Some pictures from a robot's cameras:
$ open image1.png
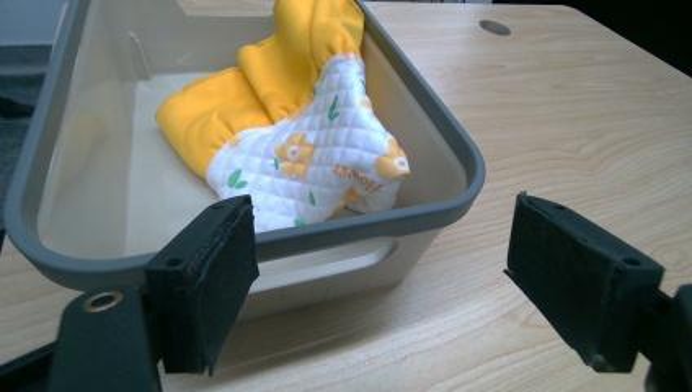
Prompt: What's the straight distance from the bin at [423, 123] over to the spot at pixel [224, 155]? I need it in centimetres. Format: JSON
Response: {"result_cm": 12.8}

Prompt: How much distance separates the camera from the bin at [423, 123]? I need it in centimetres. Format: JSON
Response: {"result_cm": 21.1}

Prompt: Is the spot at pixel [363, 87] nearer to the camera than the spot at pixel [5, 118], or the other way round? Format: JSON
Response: {"result": "spot at pixel [363, 87]"}

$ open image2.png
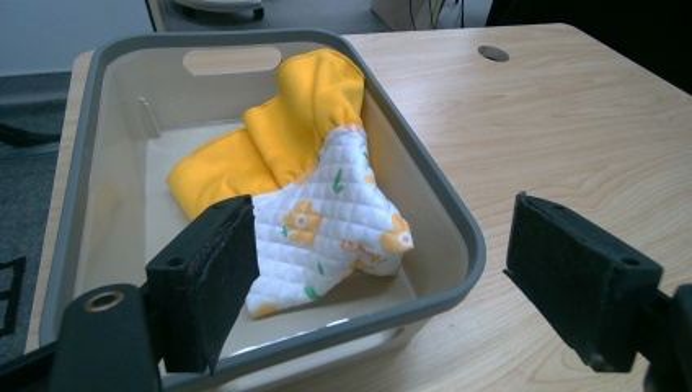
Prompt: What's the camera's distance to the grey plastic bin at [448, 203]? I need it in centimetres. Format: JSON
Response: {"result_cm": 20.3}

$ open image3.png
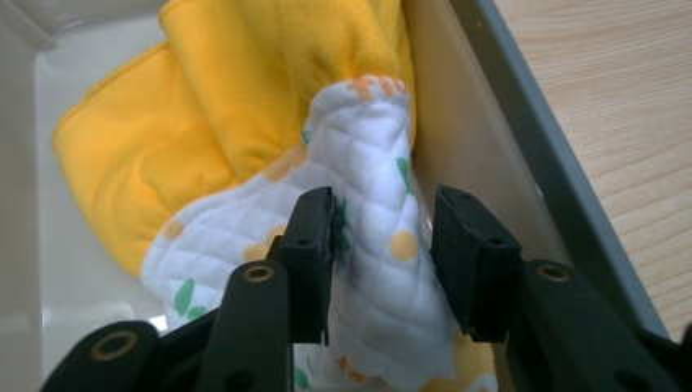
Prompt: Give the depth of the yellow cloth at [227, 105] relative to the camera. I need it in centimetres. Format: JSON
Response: {"result_cm": 12.9}

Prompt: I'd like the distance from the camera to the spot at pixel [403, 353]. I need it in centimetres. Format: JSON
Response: {"result_cm": 8.3}

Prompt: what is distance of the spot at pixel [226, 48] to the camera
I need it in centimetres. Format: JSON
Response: {"result_cm": 12.8}

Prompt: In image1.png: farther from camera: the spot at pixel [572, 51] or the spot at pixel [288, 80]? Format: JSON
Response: {"result": "spot at pixel [572, 51]"}

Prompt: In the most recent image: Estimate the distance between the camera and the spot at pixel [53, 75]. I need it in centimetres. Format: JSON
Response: {"result_cm": 18.4}

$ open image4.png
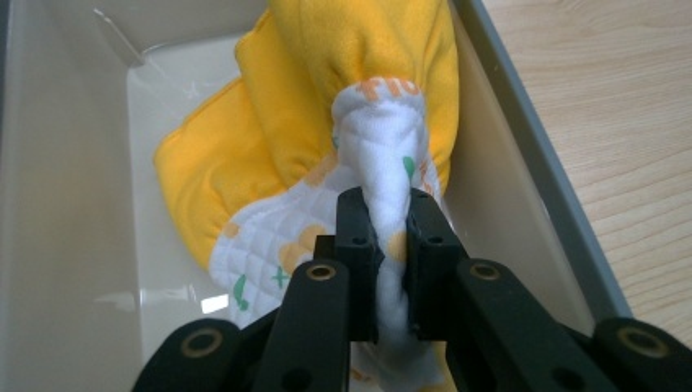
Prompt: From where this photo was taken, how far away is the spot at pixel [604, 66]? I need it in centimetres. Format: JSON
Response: {"result_cm": 24.5}

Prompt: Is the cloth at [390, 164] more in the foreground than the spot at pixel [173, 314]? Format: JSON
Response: {"result": true}

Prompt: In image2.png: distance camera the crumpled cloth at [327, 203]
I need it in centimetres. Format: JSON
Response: {"result_cm": 22.5}

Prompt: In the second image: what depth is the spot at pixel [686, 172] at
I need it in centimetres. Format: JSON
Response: {"result_cm": 39.6}

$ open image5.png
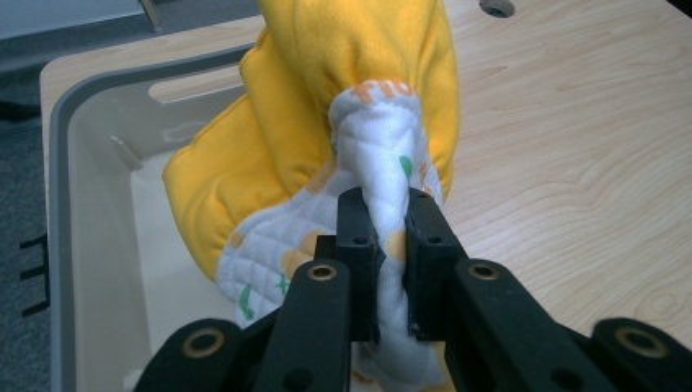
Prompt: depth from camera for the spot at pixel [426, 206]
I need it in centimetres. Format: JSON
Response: {"result_cm": 9.1}

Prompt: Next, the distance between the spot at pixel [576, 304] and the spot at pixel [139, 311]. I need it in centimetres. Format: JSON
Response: {"result_cm": 33.3}

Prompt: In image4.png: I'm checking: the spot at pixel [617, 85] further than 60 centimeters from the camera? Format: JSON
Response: {"result": false}

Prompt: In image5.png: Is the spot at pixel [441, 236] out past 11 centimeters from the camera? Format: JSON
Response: {"result": false}

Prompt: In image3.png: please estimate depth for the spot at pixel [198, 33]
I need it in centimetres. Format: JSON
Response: {"result_cm": 13.1}

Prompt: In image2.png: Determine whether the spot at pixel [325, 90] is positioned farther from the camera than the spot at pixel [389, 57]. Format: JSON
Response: {"result": false}

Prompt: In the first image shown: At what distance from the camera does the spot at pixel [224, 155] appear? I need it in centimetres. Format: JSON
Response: {"result_cm": 23.0}

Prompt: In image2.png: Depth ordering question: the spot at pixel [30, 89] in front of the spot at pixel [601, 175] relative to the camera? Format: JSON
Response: {"result": false}

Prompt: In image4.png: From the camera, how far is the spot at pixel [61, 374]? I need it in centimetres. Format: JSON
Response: {"result_cm": 12.8}

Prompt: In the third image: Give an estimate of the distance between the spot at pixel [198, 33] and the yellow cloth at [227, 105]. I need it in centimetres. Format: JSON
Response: {"result_cm": 3.0}

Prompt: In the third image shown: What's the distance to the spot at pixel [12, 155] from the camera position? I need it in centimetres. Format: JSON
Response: {"result_cm": 15.8}

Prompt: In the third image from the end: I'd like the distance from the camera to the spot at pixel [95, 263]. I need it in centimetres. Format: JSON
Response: {"result_cm": 15.6}

